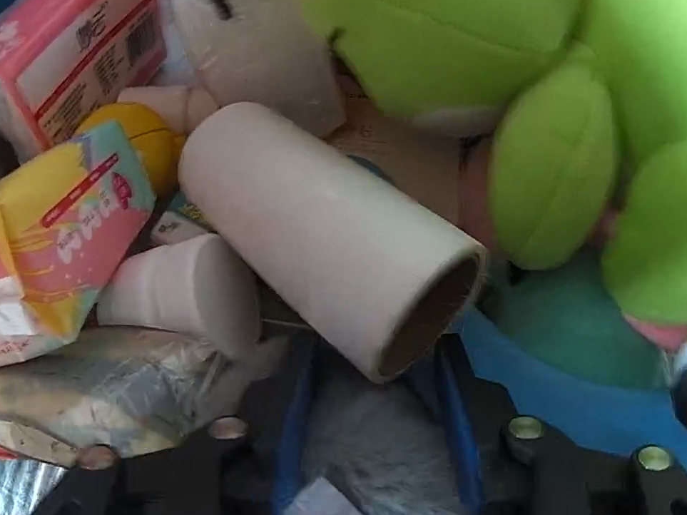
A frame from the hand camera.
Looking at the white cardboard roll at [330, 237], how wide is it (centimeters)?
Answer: roughly 4.2 cm
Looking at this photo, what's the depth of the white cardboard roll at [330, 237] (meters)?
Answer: That's 0.106 m.
